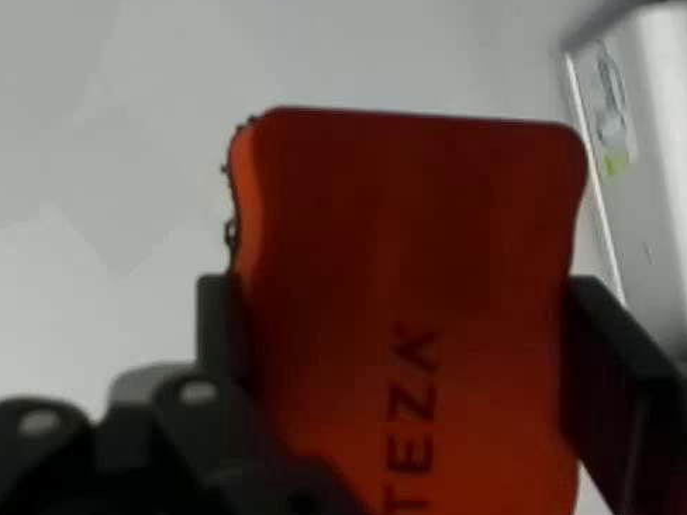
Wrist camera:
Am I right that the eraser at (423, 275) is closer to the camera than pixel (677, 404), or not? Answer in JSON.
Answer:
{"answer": false}
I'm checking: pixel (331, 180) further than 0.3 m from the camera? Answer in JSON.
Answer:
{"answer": false}
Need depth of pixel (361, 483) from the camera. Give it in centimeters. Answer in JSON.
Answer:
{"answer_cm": 16.3}
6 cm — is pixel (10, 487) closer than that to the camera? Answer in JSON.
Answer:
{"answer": false}
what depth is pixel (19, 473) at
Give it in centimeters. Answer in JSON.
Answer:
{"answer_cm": 10.4}
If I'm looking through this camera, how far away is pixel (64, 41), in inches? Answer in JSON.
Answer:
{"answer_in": 10.6}
